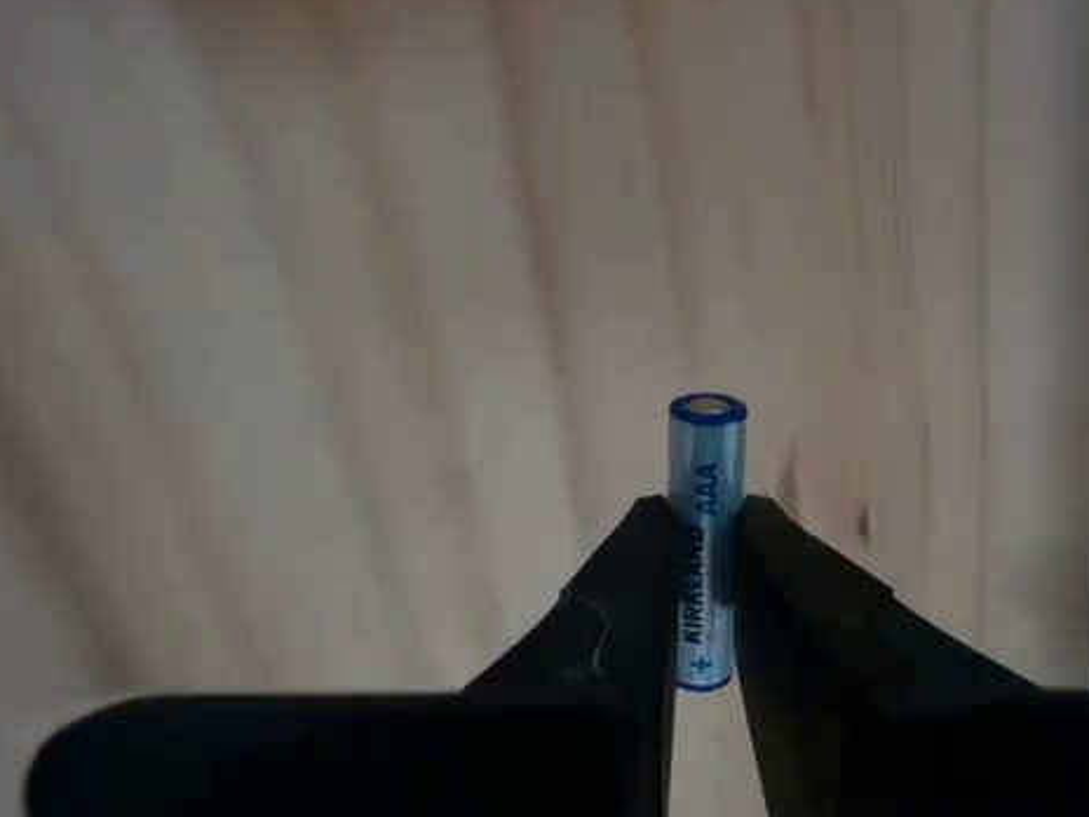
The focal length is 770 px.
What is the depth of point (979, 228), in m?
0.166
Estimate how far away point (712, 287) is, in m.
0.166
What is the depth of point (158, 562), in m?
0.177
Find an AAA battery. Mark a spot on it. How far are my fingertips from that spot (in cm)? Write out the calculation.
Where the fingertips would meet: at (695, 530), depth ~ 10.9 cm
AAA battery: at (702, 501), depth ~ 9.8 cm
Ahead = object depth - fingertip depth = 9.8 - 10.9 = -1.1 cm
Right of the fingertips ~ 0.0 cm
Down from the fingertips ~ -0.6 cm
Straight-line distance = sqrt(ahead**2 + right**2 + down**2) = sqrt((-1.1)**2 + 0.0**2 + (-0.6)**2) = 1.3 cm
